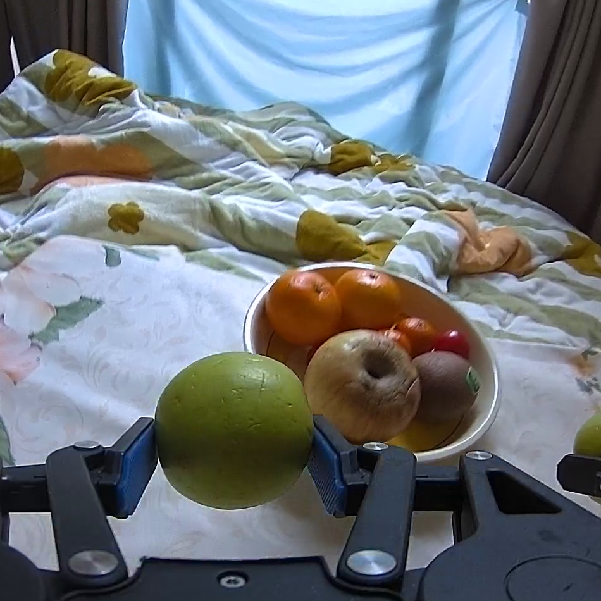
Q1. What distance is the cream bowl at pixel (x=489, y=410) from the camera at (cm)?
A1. 28.6 centimetres

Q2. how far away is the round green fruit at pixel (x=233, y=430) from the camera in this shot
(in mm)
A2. 119 millimetres

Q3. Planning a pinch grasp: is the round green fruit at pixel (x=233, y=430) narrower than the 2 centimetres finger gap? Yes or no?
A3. no

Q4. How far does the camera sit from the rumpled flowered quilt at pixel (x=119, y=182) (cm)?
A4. 82.5 centimetres

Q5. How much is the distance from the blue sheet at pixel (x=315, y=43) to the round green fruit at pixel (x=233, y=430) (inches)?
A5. 59.0 inches

